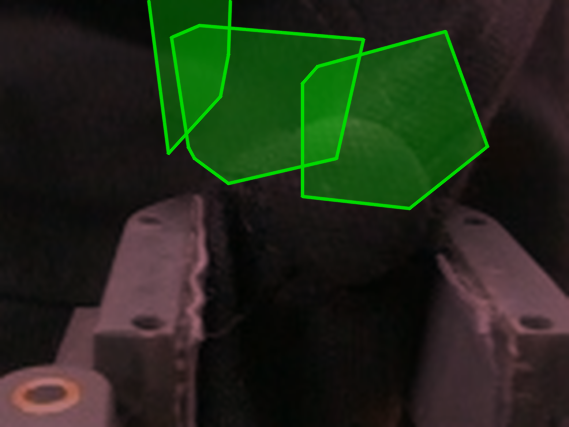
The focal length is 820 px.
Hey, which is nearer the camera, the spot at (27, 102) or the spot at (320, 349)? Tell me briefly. The spot at (320, 349) sits closer.
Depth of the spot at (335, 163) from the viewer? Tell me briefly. About 9.8 centimetres from the camera.
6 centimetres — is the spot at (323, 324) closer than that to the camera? No.
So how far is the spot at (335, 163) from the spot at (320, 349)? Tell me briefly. Around 2.7 centimetres.
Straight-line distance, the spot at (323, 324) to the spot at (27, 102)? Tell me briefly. Approximately 7.7 centimetres.
